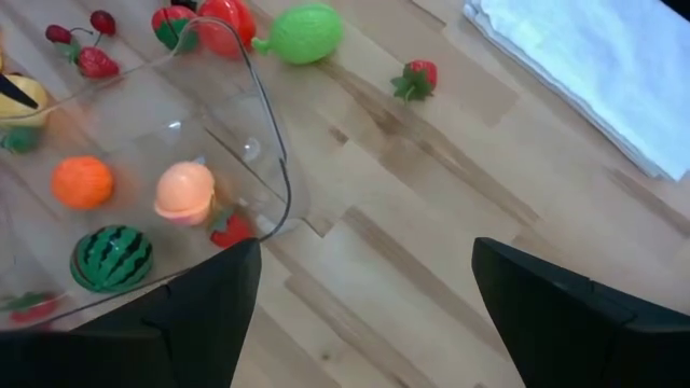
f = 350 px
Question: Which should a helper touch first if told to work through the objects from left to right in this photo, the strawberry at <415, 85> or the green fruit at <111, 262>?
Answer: The green fruit

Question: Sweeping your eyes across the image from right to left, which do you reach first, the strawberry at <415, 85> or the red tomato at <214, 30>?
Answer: The strawberry

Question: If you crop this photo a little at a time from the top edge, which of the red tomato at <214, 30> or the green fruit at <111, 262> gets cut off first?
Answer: The red tomato

